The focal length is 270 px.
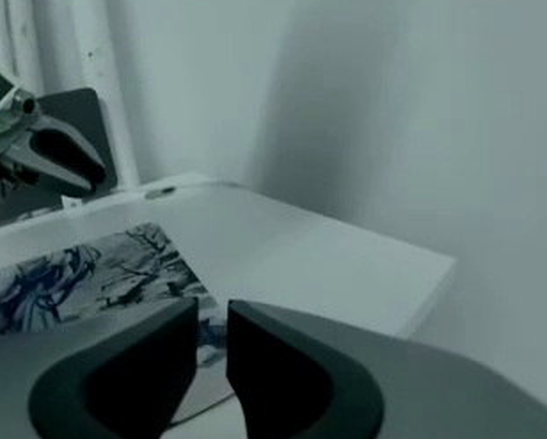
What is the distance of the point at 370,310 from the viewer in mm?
215

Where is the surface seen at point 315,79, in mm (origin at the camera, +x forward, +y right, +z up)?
(346, 65, 192)

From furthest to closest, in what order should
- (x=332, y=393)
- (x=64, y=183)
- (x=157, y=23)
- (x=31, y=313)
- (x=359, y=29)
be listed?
(x=157, y=23) > (x=359, y=29) > (x=64, y=183) > (x=31, y=313) > (x=332, y=393)

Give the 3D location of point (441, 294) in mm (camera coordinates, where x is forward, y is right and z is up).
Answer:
(223, 144, -66)

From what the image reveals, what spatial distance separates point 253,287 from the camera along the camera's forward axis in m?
0.248

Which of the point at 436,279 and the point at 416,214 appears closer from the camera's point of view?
the point at 436,279

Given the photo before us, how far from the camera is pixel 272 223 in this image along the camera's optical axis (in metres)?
0.367

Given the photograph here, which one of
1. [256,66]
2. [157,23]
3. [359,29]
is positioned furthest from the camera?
[157,23]

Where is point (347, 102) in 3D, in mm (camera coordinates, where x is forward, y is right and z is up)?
(326, 99, 146)

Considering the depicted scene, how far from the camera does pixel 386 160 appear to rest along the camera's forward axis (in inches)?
12.63

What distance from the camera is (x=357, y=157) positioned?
13.70 inches

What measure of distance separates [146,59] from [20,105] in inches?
19.83

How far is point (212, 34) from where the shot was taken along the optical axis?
0.457 meters

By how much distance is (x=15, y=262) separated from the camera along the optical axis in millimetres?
276

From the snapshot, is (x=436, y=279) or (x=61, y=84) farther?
(x=61, y=84)

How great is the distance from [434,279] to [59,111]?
660 mm

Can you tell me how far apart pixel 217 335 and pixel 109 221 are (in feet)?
1.078

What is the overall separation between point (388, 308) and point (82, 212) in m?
0.536

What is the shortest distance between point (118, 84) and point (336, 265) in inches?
22.92

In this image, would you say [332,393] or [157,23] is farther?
[157,23]

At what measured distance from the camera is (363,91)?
0.305m

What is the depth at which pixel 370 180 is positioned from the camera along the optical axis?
34.7 cm

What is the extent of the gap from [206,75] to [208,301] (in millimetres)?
491
